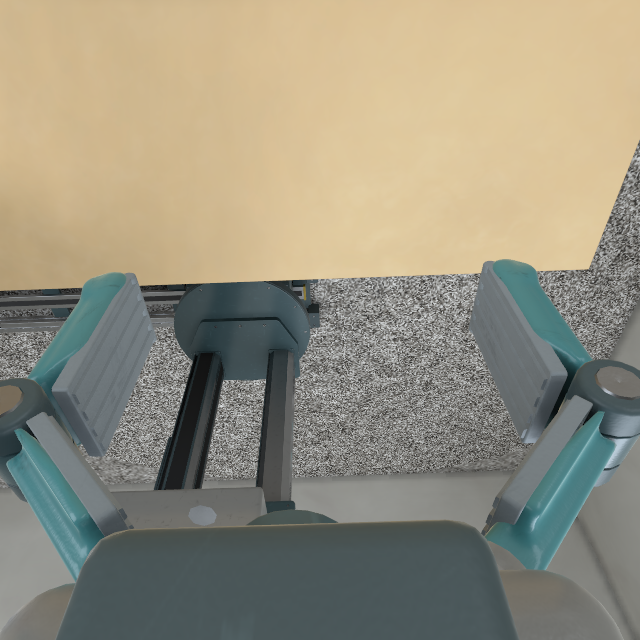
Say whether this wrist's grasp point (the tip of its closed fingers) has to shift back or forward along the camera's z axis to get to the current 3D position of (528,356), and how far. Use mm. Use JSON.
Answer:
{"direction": "back", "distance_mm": 34}

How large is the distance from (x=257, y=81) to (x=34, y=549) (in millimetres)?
2453

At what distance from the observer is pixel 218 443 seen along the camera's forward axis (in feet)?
7.30

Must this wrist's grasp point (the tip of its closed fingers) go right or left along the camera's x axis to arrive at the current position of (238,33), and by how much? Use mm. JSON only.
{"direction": "left", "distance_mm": 93}

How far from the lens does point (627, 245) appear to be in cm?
158.3

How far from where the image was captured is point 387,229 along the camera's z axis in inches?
27.76

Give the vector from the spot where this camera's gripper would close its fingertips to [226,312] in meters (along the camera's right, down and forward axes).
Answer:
(-0.287, -0.017, 1.291)

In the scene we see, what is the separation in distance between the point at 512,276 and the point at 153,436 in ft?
7.53

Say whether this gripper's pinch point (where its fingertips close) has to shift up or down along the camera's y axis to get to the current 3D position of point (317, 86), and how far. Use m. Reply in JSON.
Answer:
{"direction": "up", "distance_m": 0.287}

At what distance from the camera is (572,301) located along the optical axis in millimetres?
1729

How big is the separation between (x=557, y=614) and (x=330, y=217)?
0.67 meters

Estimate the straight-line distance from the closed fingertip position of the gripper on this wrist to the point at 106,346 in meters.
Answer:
0.06

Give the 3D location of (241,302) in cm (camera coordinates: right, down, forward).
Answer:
(-23.9, -5.3, 140.4)

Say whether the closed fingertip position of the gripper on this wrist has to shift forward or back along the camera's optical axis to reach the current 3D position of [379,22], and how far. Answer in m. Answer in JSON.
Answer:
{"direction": "forward", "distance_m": 0.401}

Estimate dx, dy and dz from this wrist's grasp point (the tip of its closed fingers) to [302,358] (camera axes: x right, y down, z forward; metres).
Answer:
(-0.069, 0.164, 1.748)

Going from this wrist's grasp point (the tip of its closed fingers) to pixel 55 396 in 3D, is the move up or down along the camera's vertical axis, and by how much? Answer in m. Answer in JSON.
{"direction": "down", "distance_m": 0.022}

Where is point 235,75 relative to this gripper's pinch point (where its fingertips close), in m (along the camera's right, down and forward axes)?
(-0.102, -0.296, 0.433)

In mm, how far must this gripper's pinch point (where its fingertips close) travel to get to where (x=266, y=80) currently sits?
529

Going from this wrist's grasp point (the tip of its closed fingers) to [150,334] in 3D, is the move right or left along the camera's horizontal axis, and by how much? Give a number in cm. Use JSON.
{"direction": "left", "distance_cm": 4.8}

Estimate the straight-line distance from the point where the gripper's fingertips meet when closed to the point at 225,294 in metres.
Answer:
1.28
